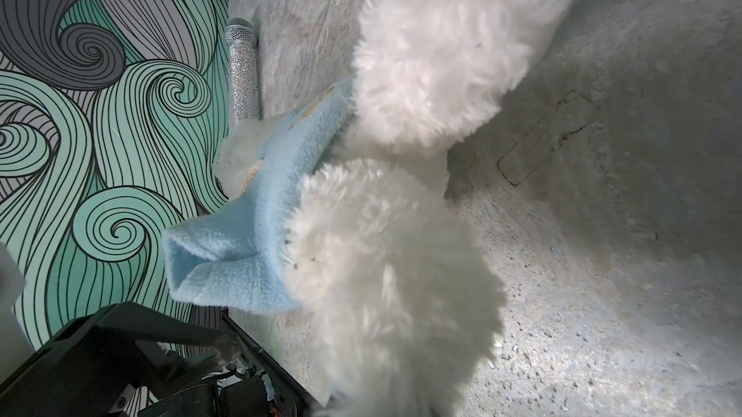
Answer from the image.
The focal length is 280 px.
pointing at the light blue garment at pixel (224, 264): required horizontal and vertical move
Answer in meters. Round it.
left by 0.07m, up by 0.00m
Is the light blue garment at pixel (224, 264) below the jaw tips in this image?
no
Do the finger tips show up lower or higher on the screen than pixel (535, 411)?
higher
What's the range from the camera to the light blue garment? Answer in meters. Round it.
0.13m
